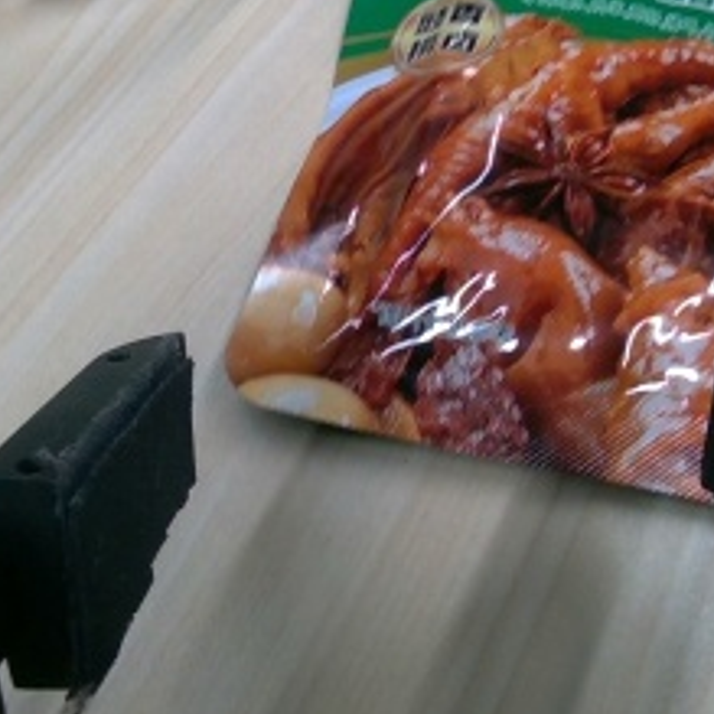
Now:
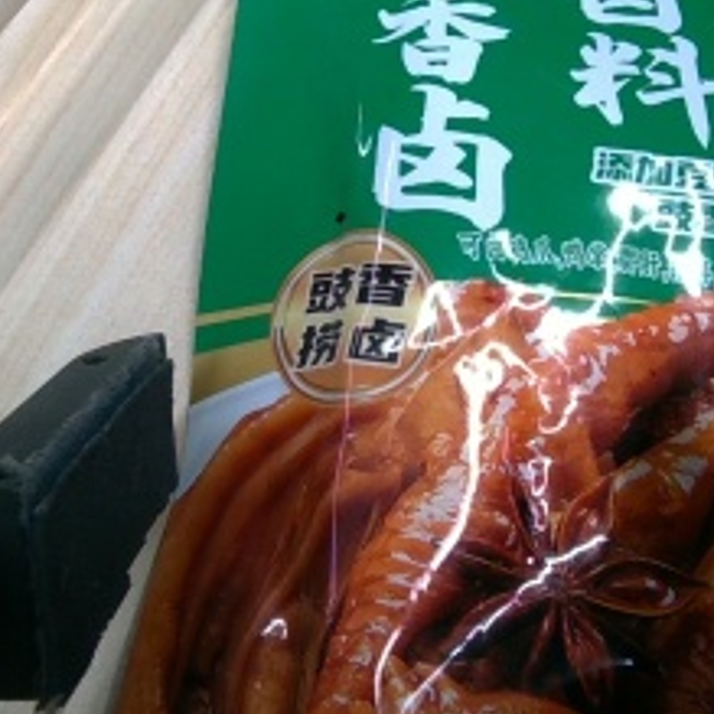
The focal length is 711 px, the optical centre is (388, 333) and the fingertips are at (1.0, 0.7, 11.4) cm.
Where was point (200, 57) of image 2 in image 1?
out of view
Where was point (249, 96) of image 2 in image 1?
out of view
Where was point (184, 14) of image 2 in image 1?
out of view
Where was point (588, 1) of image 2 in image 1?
out of view
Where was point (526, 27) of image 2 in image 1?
out of view
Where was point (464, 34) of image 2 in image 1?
out of view
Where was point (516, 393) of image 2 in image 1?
[550, 71]
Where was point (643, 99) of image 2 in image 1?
out of view
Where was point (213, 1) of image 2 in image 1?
out of view
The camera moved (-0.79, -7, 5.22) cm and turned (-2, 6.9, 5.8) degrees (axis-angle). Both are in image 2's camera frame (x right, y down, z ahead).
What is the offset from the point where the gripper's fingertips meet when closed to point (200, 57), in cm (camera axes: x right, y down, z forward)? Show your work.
In image 1: out of view, so can't triangulate
Depth by eye: about 13.2 cm
Right of the camera = (x - centre x) * depth / focal length = (200 - 388) * 13.2 / 711 = -3.5 cm
Down from the camera = (y - centre y) * depth / focal length = (57 - 333) * 13.2 / 711 = -5.1 cm
From the fingertips = (right, down, depth) - fingertips = (-3.5, -5.1, 13.2) - (1.0, 0.7, 11.4) = (-4.5, -5.8, 1.8) cm
Between the fingers? no
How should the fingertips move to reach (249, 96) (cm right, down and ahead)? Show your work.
In image 1: out of view, so can't triangulate
Depth by eye: about 12.5 cm
Right of the camera = (x - centre x) * depth / focal length = (249 - 388) * 12.5 / 711 = -2.4 cm
Down from the camera = (y - centre y) * depth / focal length = (96 - 333) * 12.5 / 711 = -4.2 cm
From the fingertips = (right, down, depth) - fingertips = (-2.4, -4.2, 12.5) - (1.0, 0.7, 11.4) = (-3.4, -4.9, 1.1) cm
Between the fingers? no
